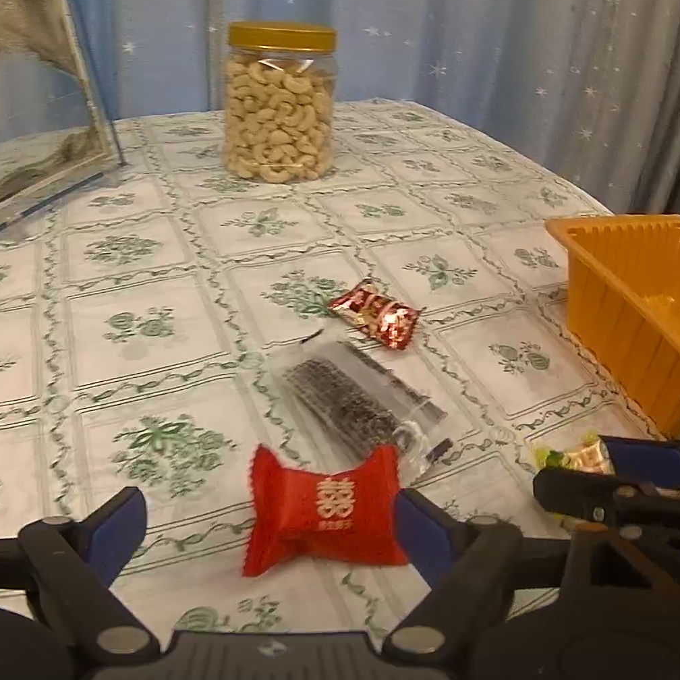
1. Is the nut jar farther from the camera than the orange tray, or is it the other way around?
The nut jar.
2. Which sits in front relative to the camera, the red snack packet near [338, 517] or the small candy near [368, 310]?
The red snack packet.
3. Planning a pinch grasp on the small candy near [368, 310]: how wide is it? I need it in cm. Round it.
About 2 cm.
